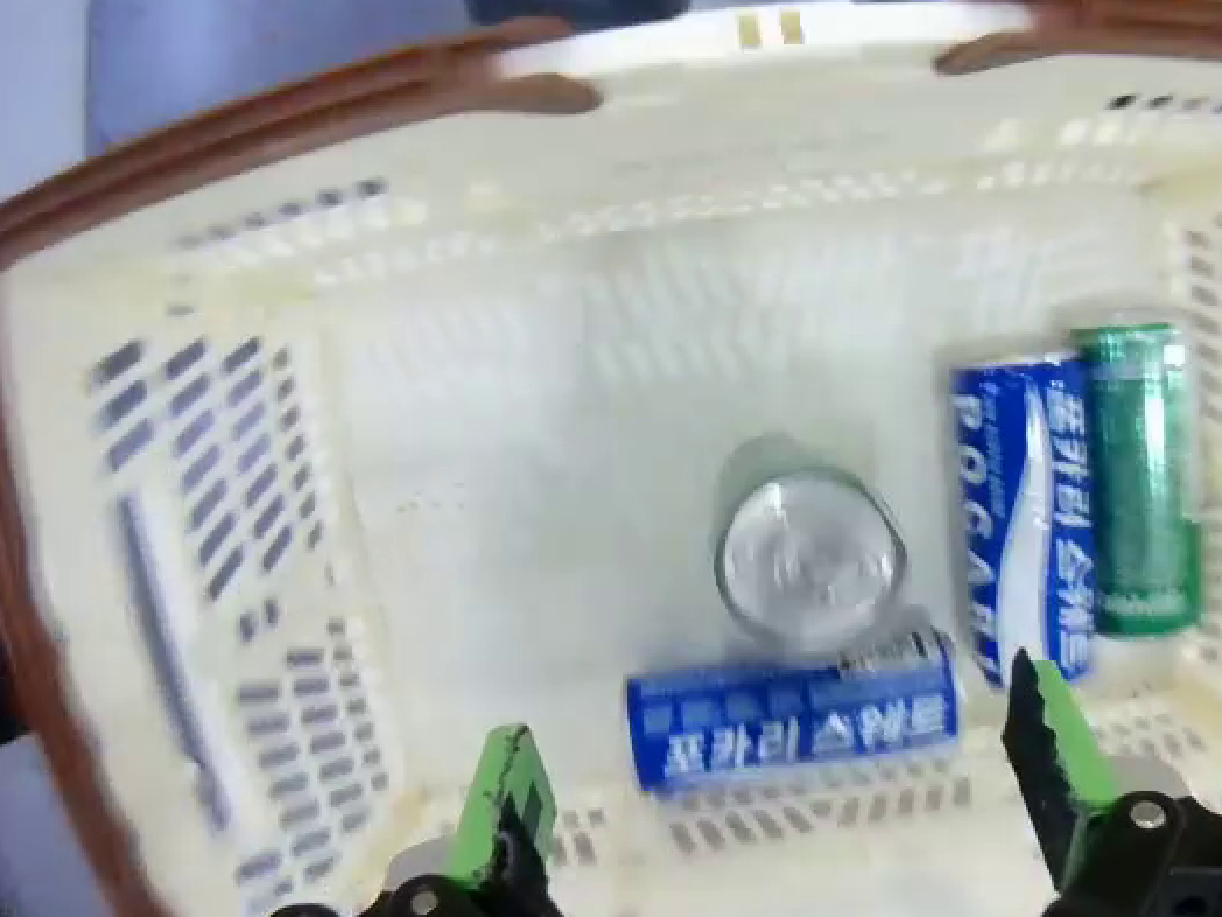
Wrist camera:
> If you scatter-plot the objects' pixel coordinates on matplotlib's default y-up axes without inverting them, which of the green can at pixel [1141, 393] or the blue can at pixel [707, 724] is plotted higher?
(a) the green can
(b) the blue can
(b)
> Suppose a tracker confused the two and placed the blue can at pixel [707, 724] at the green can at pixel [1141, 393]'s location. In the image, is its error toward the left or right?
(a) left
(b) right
(b)
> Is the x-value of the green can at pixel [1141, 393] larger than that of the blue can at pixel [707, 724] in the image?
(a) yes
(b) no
(a)
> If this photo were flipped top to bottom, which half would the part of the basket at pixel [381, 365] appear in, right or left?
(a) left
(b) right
(a)
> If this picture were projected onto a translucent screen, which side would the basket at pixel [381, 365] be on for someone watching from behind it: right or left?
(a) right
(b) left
(a)
